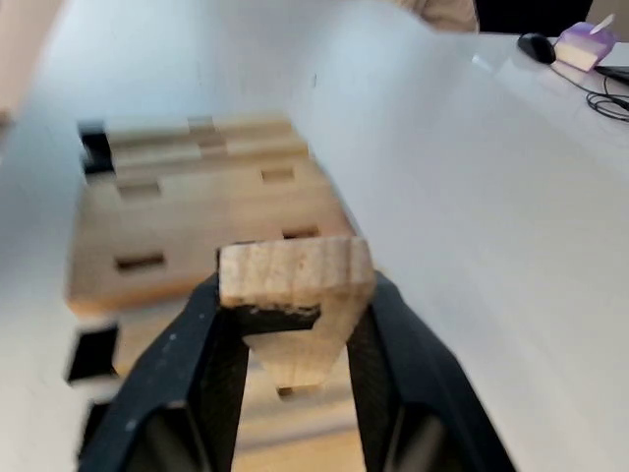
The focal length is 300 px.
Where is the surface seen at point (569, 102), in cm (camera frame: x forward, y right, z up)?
(52.6, 46.3, 26.7)

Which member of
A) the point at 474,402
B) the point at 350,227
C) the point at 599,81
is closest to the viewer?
the point at 474,402

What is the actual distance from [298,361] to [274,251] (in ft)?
0.144

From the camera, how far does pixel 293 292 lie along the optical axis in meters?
0.062

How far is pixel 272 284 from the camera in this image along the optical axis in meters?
0.063

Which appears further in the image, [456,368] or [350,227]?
[350,227]

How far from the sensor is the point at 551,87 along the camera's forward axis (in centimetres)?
55.8

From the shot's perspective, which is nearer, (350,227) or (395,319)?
(395,319)

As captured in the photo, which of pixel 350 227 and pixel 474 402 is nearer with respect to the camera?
pixel 474 402

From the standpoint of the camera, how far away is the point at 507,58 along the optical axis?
610 mm

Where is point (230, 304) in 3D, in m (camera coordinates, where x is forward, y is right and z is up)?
(0.065, -0.017, -0.011)

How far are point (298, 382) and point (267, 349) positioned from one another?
0.143 ft

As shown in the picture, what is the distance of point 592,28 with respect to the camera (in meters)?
0.614

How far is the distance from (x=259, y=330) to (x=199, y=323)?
16 mm

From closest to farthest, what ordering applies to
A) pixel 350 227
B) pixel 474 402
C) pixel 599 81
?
1. pixel 474 402
2. pixel 350 227
3. pixel 599 81

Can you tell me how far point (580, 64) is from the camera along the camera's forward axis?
2.095 feet

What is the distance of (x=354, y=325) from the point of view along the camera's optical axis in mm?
75

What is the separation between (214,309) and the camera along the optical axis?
66 mm

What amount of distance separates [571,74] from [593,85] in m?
0.047

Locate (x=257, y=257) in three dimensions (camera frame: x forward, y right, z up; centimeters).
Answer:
(6.5, -1.1, -0.1)

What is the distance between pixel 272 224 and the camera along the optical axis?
261mm

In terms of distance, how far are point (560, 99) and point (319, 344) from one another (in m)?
0.697

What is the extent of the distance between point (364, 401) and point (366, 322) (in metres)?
0.019
